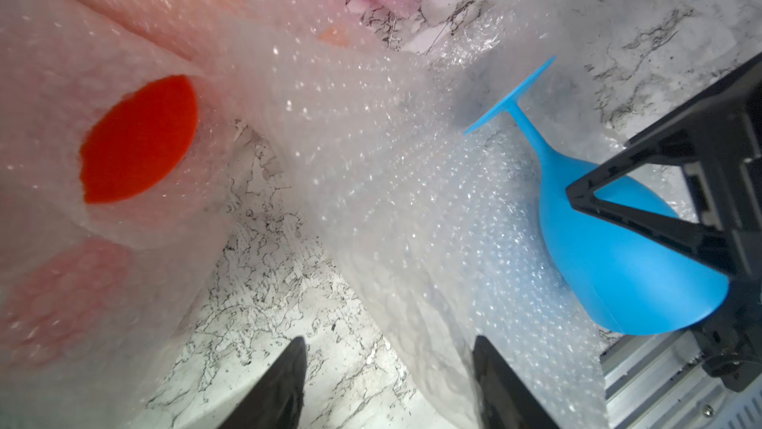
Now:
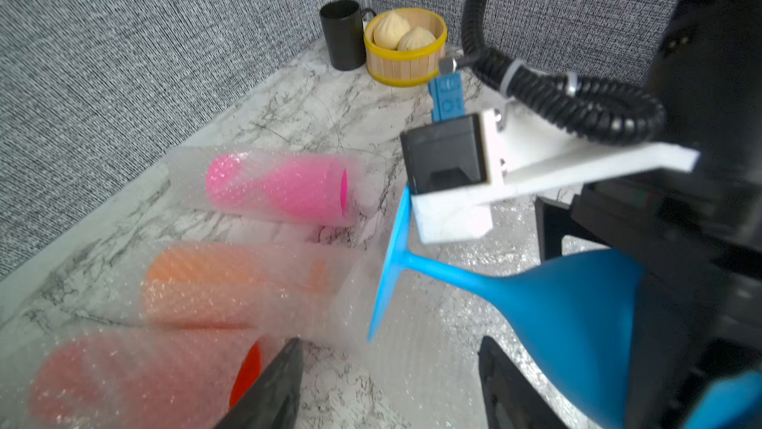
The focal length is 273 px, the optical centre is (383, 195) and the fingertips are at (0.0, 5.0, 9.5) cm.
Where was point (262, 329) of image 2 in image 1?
[198, 68]
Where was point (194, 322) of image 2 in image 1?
out of view
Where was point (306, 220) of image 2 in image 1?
out of view
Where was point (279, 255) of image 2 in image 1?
out of view
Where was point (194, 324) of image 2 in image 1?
[86, 2]
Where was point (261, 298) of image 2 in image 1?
[218, 27]
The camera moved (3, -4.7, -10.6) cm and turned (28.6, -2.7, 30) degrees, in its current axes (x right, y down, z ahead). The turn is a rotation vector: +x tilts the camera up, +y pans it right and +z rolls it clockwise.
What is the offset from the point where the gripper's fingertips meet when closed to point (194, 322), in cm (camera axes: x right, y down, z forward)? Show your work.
Match in image 1: out of view, so can't triangulate
Estimated depth ≈ 25.7 cm
Right of the camera ≈ -17.9 cm
Down from the camera ≈ 11.2 cm
Offset = (right, down, depth) - fingertips = (-17.9, 11.2, 25.7) - (0.0, 5.0, 9.5) = (-17.9, 6.2, 16.2) cm
If I closed now, would that point be between the fingertips? no
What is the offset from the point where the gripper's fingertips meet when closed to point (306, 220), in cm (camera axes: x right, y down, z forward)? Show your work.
Match in image 1: out of view, so can't triangulate
Estimated depth ≈ 34.6 cm
Right of the camera ≈ -9.8 cm
Down from the camera ≈ 3.0 cm
Offset = (right, down, depth) - fingertips = (-9.8, 3.0, 34.6) - (0.0, 5.0, 9.5) = (-9.8, -2.0, 25.1) cm
If I closed now, would that point be between the fingertips? no
